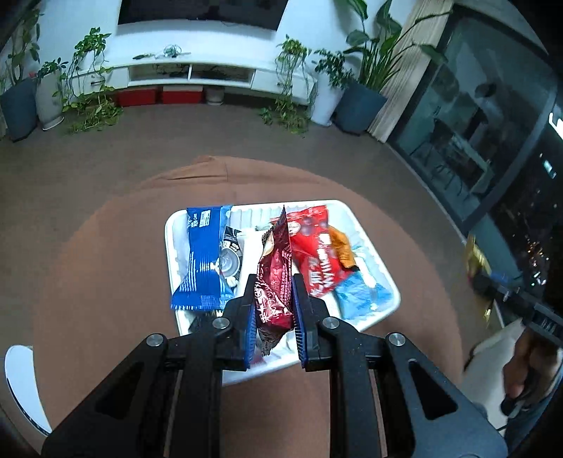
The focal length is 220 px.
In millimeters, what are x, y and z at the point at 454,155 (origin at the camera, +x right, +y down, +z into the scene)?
(2336, -903, 2018)

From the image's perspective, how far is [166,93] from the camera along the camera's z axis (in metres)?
1.647

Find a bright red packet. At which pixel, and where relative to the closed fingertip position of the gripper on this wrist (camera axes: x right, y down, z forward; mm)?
[315, 254], offset (52, 4, 146)

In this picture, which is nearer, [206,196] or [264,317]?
[264,317]

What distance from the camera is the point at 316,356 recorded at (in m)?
0.064

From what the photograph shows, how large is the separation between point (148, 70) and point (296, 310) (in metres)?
2.466

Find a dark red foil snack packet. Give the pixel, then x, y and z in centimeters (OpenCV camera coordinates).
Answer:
(276, 282), at (0.1, 3.0, 11.1)

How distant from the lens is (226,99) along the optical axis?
207.3 cm

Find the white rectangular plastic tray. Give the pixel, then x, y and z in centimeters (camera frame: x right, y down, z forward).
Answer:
[385, 278], at (16.9, 8.4, 29.7)

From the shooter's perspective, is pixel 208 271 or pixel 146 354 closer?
pixel 146 354

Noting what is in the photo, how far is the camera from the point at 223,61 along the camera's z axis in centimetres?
149.8

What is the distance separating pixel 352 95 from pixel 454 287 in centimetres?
222.4

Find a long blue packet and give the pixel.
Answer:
(206, 264)

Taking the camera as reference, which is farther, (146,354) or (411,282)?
(411,282)

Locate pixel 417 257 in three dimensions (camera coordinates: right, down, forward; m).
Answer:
(0.326, 0.076, 0.418)

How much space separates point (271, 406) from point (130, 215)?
33.0 cm

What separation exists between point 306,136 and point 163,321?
6.802ft

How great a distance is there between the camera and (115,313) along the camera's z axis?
0.195 metres

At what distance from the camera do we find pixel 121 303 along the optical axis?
0.206 meters

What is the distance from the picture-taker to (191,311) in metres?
0.207

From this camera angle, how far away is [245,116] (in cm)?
191.4
